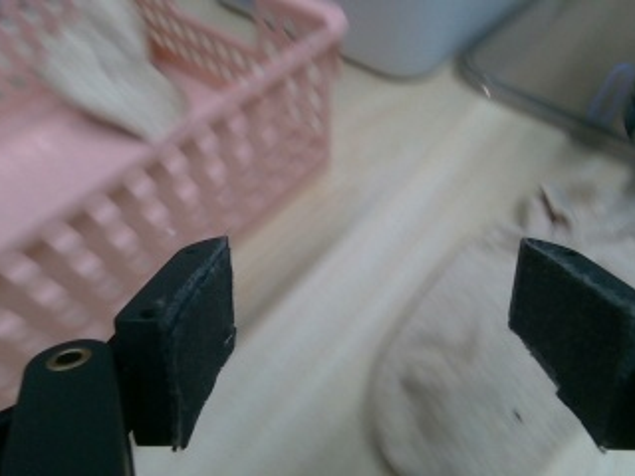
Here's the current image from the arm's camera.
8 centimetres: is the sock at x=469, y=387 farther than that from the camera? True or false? True
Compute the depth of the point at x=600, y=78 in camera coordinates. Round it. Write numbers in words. Twenty-eight centimetres
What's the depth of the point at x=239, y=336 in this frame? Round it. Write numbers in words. Nineteen centimetres
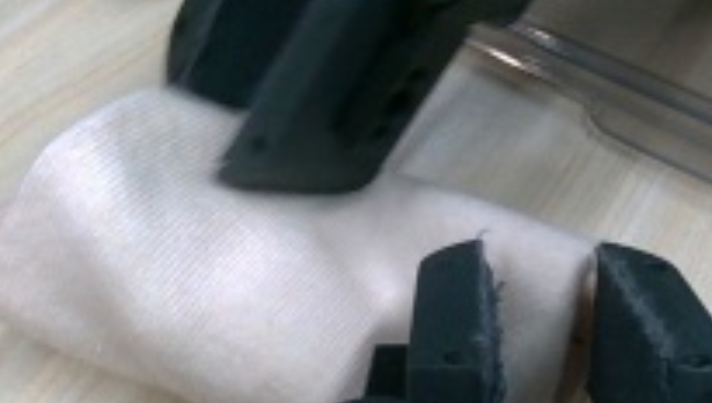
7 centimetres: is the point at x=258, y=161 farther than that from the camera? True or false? True
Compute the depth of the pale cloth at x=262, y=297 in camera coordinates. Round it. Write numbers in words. Ten centimetres
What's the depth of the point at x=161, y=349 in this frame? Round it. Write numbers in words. Nine centimetres
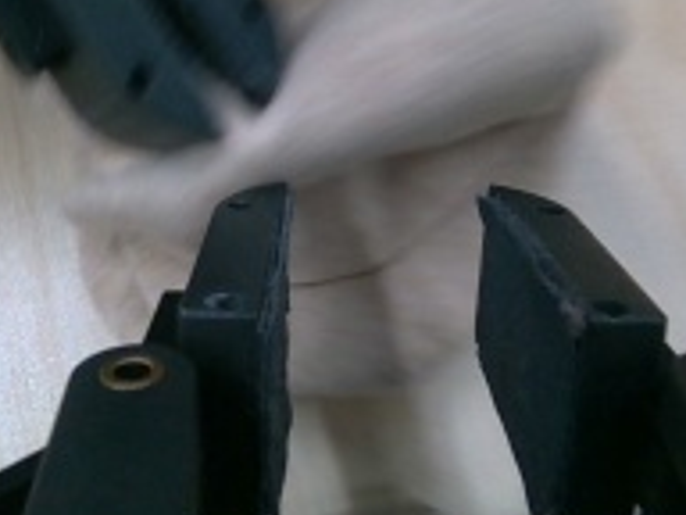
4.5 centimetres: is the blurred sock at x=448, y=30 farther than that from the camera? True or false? True
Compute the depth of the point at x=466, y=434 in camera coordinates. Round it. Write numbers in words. Thirteen centimetres
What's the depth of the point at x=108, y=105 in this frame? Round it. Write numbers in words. Eight centimetres
